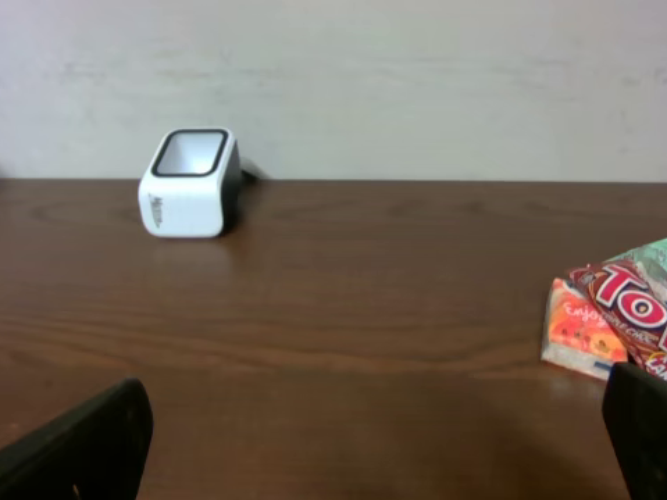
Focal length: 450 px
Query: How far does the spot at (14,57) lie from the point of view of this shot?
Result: 0.57 m
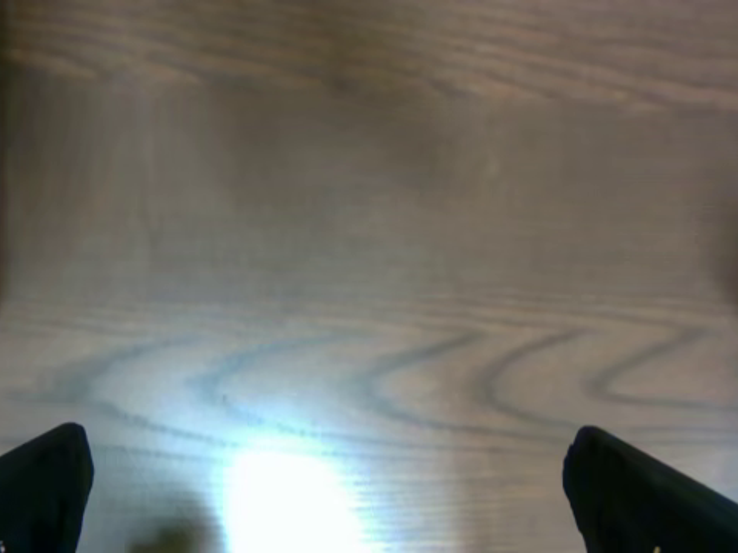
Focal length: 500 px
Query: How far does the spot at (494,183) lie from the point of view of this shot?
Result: 0.39 m
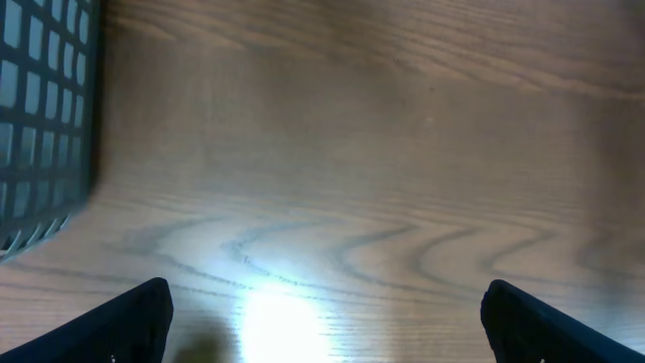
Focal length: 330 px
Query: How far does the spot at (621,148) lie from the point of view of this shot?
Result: 0.43 m
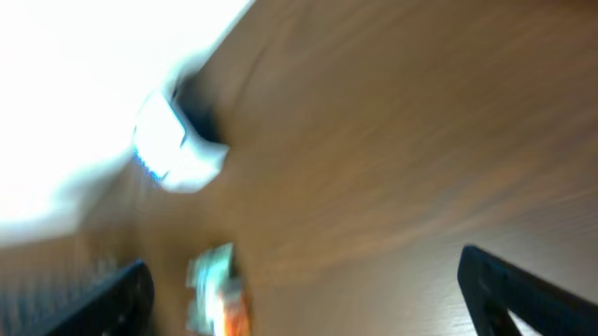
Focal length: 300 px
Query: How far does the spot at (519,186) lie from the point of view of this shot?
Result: 0.23 m
